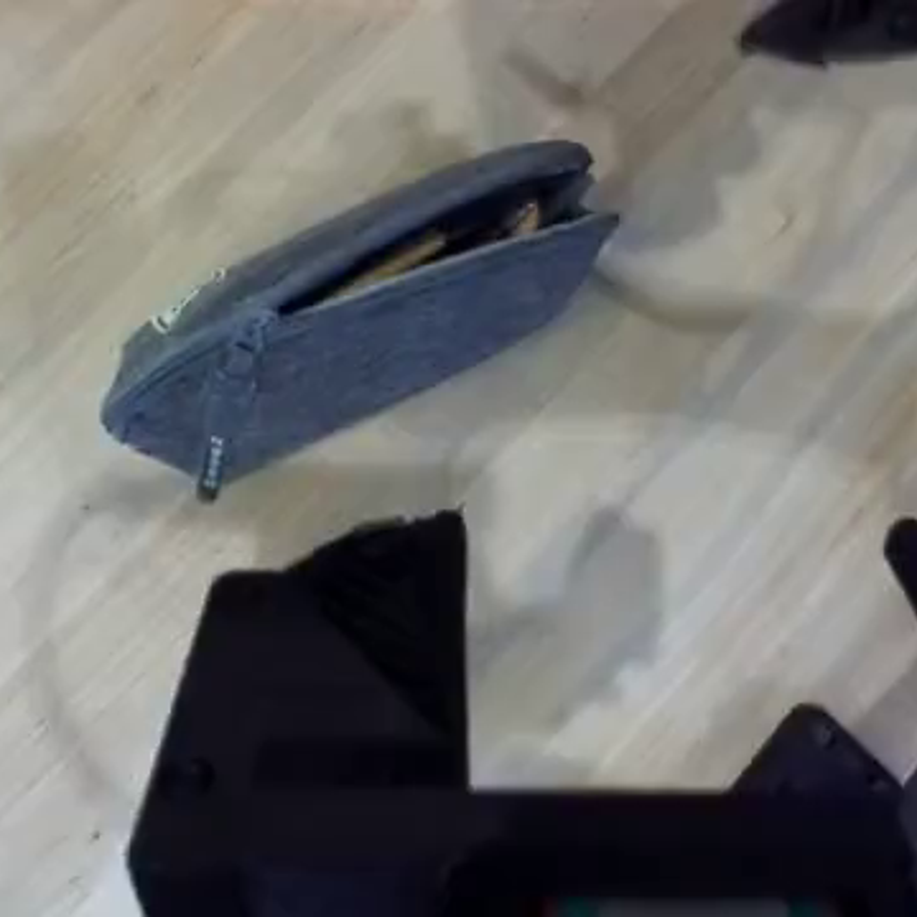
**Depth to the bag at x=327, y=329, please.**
Somewhere near 35.4 centimetres.

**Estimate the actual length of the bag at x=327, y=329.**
Best guess, 22.4 centimetres.

